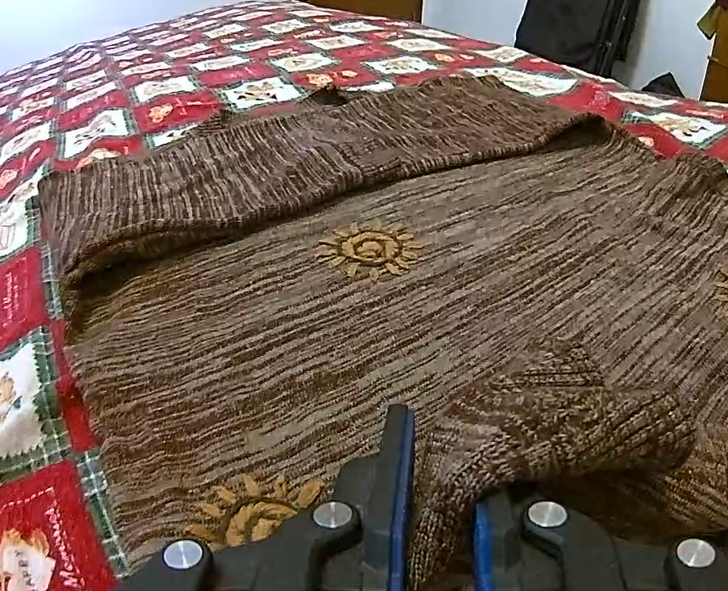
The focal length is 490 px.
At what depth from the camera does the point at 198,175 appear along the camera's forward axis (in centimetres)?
32.9

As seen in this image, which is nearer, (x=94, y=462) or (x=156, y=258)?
(x=94, y=462)

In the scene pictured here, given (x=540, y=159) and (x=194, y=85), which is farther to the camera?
(x=194, y=85)

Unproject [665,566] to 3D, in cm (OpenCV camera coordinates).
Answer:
(4.7, 4.4, 5.9)

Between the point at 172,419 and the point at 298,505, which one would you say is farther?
the point at 172,419

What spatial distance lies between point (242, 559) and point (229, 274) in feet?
0.627

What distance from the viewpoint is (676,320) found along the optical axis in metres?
0.214

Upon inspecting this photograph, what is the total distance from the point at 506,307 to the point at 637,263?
91mm

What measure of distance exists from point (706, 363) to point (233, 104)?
1.595 feet

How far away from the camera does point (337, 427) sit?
0.602ft

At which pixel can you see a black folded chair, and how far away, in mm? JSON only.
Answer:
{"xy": [579, 1], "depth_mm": 1678}

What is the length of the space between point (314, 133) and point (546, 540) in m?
0.353

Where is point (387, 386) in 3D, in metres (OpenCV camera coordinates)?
(0.009, 0.037, 0.198)

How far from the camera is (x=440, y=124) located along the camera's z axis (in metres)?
0.397

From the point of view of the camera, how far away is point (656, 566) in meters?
0.060

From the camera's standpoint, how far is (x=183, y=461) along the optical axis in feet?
0.551

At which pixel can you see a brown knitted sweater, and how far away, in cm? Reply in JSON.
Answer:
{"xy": [428, 303], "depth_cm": 23.4}

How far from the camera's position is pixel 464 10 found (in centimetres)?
247.5

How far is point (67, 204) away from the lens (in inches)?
11.59
